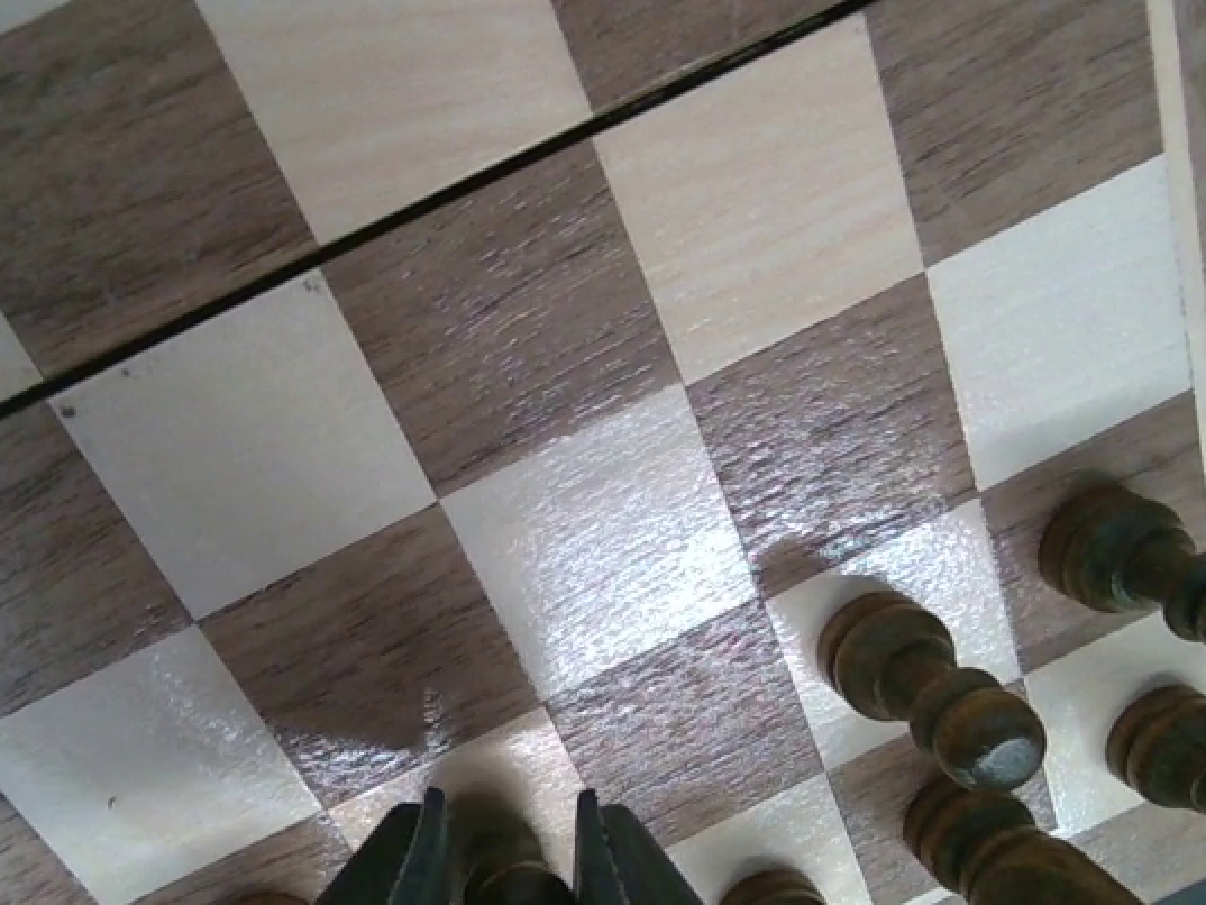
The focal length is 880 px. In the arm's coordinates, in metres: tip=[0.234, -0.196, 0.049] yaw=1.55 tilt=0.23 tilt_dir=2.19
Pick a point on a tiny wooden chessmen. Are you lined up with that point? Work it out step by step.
Tiny wooden chessmen: pixel (1117, 549)
Going straight down, the gripper lands at: (513, 849)
Offset right in the image ≈ 0.075 m
Offset up in the image ≈ 0.028 m
Image right, in the arm's axes = (cos(yaw), sin(yaw)) = (cos(1.55), sin(1.55)) = (0.021, 1.000)
Image up, in the arm's axes = (-sin(yaw), cos(yaw)) = (-1.000, 0.021)
Move = offset right · image right + offset up · image up = 0.075 · (0.021, 1.000) + 0.028 · (-1.000, 0.021) = (-0.026, 0.076) m
New position = tip + move = (0.234, -0.196) + (-0.026, 0.076) = (0.208, -0.120) m
Length of the move = √((-0.026)² + 0.076²) = 0.080 m
Lined up (within 0.02 m)? 0.080 ≥ 0.02, so no
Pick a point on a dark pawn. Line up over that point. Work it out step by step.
Dark pawn: pixel (888, 652)
Going straight down, the gripper lands at: (513, 849)
Offset right in the image ≈ 0.047 m
Offset up in the image ≈ 0.016 m
Image right, in the arm's axes = (cos(yaw), sin(yaw)) = (cos(1.55), sin(1.55)) = (0.021, 1.000)
Image up, in the arm's axes = (-sin(yaw), cos(yaw)) = (-1.000, 0.021)
Move = offset right · image right + offset up · image up = 0.047 · (0.021, 1.000) + 0.016 · (-1.000, 0.021) = (-0.015, 0.047) m
New position = tip + move = (0.234, -0.196) + (-0.015, 0.047) = (0.219, -0.149) m
Length of the move = √((-0.015)² + 0.047²) = 0.049 m
Lined up before moving (within 0.02 m)? 0.049 ≥ 0.02, so no
